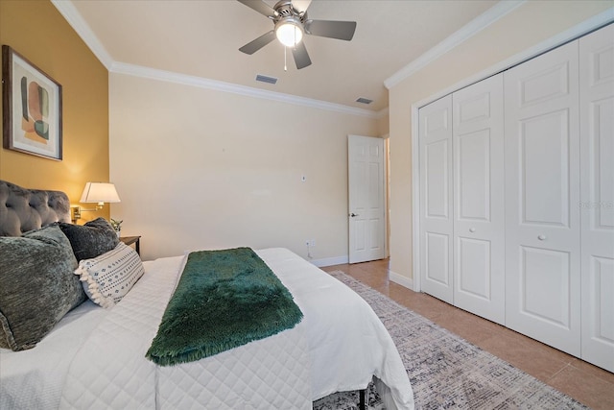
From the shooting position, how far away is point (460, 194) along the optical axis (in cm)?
235

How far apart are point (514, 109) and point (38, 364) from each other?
10.7 ft

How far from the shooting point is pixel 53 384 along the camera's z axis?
793 millimetres

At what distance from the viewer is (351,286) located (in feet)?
9.62

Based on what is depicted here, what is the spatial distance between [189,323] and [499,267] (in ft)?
8.19

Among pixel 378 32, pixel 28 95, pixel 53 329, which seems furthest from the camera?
pixel 378 32

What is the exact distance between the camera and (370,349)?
1.15 meters

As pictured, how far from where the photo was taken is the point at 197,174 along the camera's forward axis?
3.10 metres

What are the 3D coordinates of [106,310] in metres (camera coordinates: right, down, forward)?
(-1.02, 0.53, 1.14)

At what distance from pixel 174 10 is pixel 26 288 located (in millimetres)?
2270

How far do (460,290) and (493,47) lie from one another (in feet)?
7.69

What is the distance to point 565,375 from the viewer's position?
1.46 m

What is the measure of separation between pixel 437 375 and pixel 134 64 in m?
4.26

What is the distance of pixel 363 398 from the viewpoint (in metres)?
1.18

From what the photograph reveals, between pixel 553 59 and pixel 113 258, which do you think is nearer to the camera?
pixel 113 258

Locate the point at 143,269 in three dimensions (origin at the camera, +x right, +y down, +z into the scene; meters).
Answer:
(-1.20, 0.47, 1.65)

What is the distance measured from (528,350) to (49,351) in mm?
2832

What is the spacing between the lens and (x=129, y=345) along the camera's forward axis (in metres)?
0.87

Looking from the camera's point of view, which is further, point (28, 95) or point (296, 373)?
point (28, 95)

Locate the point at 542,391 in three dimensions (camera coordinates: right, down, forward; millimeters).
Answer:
(1408, 1112, 1346)

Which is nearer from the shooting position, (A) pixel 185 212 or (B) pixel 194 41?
(B) pixel 194 41

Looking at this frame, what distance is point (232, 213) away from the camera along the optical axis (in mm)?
3287

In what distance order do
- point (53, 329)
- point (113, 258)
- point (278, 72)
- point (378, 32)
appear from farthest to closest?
point (278, 72), point (378, 32), point (113, 258), point (53, 329)
